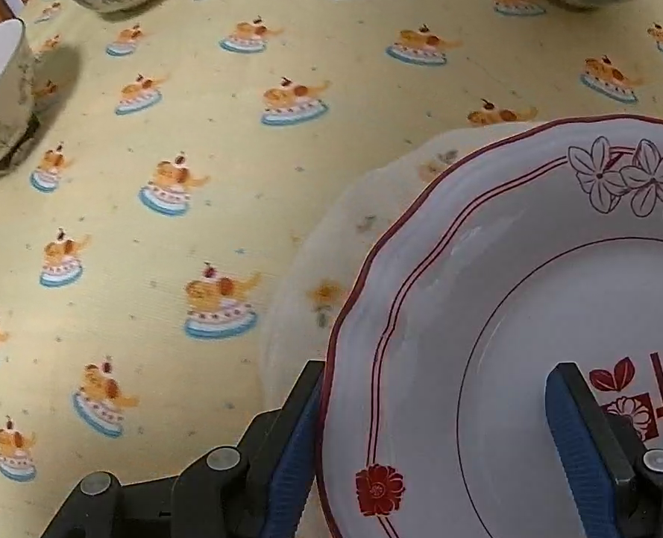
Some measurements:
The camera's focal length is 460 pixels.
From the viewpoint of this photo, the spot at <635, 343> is 4.3 in away.
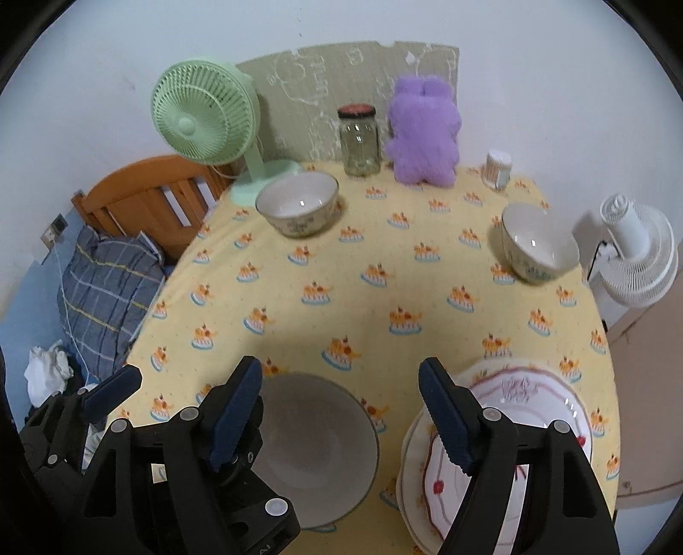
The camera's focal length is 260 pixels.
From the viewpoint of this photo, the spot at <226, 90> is 10.4 in away.
